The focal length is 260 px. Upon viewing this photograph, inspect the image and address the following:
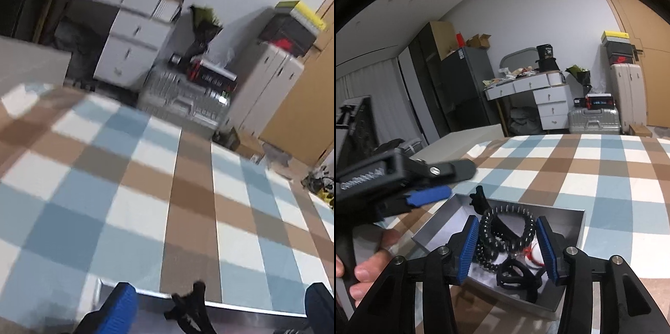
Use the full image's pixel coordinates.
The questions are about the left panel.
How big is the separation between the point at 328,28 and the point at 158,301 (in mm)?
2284

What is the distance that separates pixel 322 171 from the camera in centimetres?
195.0

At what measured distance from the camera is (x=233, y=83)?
1316 millimetres

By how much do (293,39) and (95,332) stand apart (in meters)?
1.78

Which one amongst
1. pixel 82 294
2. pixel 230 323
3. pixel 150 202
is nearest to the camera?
pixel 230 323

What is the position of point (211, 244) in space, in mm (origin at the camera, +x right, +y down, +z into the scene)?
(49, 87, 280)

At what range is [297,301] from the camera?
0.25m

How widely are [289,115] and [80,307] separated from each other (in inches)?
88.87

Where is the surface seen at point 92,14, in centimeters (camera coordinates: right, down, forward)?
(-61.0, -116.7, 169.0)

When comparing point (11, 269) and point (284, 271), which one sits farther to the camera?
point (284, 271)

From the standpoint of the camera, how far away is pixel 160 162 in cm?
38.0

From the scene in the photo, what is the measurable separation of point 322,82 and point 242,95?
3.079ft

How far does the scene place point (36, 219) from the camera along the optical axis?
8.69 inches

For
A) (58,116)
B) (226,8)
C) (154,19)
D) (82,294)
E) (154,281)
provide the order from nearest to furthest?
(82,294)
(154,281)
(58,116)
(154,19)
(226,8)

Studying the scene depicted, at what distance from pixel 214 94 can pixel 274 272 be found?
3.930 feet

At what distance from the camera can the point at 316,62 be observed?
177.8 cm

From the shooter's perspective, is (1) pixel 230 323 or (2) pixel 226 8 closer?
(1) pixel 230 323

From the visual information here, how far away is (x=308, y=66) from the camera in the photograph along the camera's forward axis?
181.1 cm

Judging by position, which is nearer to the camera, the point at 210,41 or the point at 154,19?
the point at 154,19

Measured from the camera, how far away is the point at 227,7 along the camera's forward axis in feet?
5.44

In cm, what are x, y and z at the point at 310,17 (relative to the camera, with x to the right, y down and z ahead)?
(81.6, -101.0, 128.1)

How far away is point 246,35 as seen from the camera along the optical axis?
69.10 inches

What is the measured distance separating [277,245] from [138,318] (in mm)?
245
